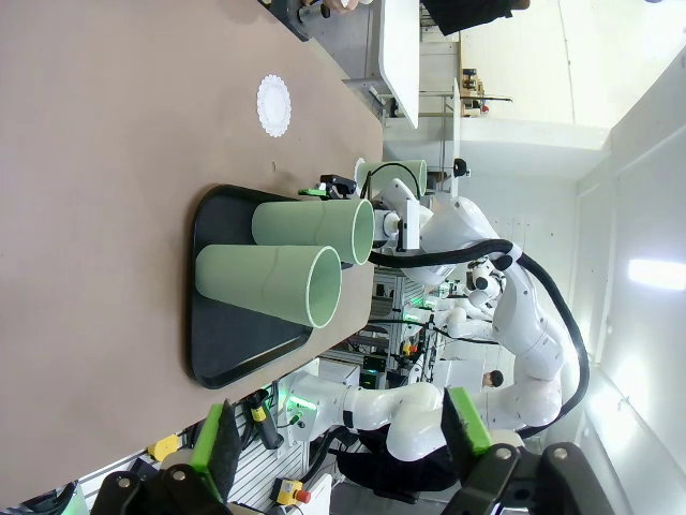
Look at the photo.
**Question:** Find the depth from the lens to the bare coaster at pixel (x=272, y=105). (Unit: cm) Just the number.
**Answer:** 55.4

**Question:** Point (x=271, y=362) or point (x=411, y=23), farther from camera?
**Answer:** point (x=411, y=23)

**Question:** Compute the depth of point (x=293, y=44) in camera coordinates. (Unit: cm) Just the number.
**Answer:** 58.3

